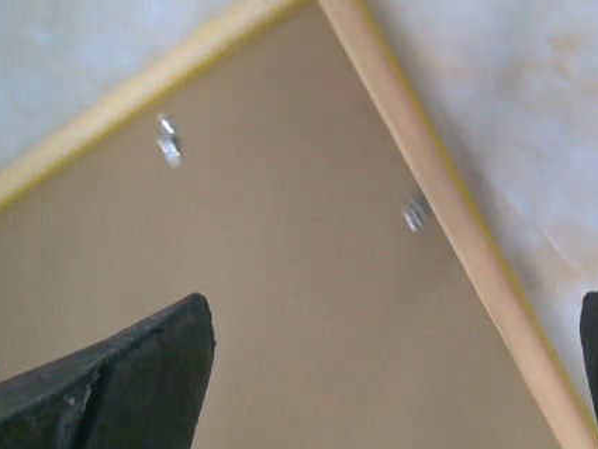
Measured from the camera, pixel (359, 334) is 306 mm away.
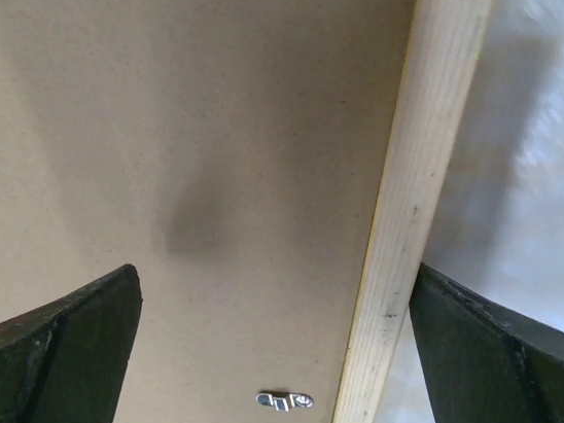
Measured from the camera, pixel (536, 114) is 115 mm away.
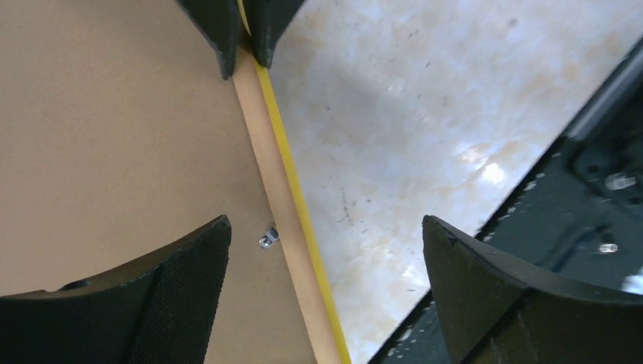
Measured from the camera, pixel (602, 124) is 254 mm away.
